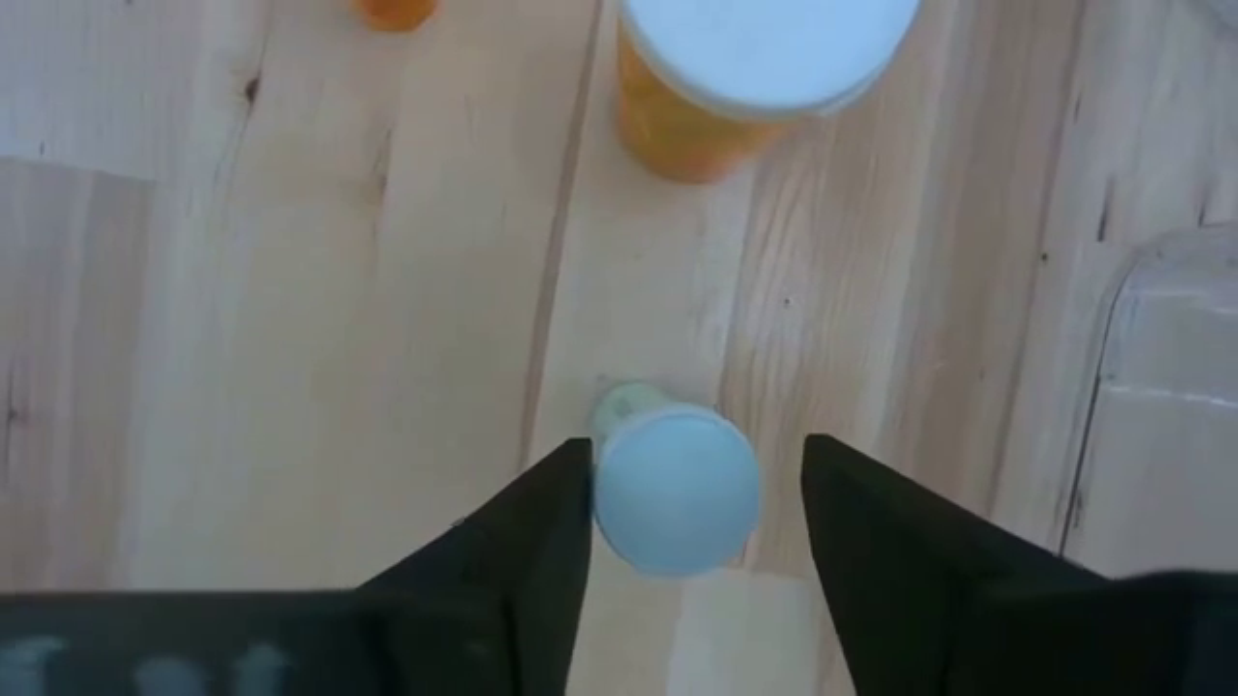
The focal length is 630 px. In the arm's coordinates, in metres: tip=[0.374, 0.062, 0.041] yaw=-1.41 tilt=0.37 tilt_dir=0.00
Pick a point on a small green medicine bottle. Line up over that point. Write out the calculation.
Small green medicine bottle: at (674, 484)
Where the gripper would land: (681, 456)
Error right in the picture ≈ -0.003 m
Error up in the picture ≈ -0.002 m
Picture right, in the arm's axes = (cos(yaw), sin(yaw)) = (cos(-1.41), sin(-1.41)) = (0.160, -0.987)
Picture up, in the arm's axes = (-sin(yaw), cos(yaw)) = (0.987, 0.160)
Move = error right · picture right + error up · picture up = -0.003 · (0.160, -0.987) + (-0.002) · (0.987, 0.160) = (-0.002, 0.003) m
Goal = tip + move = (0.374, 0.062) + (-0.002, 0.003) = (0.372, 0.065) m
Length of the move = √((-0.002)² + 0.003²) = 0.004 m
Lined up to begin with (within 0.02 m)? 0.004 < 0.02, so yes
